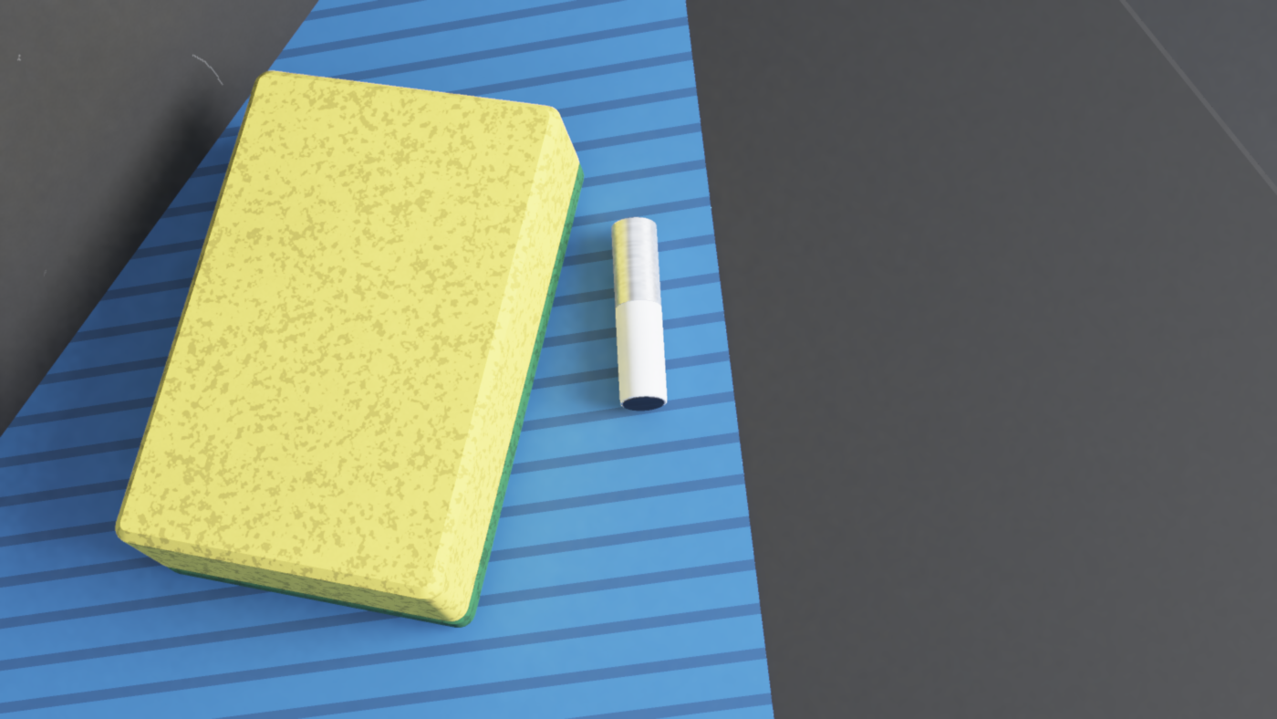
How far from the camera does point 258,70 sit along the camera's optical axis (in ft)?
1.519

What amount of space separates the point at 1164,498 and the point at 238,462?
198 millimetres

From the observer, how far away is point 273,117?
0.423 metres

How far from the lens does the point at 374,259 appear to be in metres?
0.407

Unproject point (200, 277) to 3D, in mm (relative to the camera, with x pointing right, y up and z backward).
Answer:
(-98, 18, -412)

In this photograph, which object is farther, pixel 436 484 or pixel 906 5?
pixel 906 5

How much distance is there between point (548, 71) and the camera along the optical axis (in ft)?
1.488

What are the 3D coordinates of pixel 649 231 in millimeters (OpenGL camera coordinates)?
(3, 30, -425)

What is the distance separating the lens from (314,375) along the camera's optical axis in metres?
0.400

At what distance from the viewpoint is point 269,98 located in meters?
0.425

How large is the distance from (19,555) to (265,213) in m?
0.101

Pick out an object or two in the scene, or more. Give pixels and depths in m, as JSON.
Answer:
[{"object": "battery", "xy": [638, 314], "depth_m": 0.416}]

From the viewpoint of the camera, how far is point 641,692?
39.8cm

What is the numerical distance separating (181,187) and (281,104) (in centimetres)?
4.9

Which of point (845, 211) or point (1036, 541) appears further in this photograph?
point (845, 211)

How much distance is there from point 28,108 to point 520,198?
107 mm

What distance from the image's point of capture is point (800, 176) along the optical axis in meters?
0.434
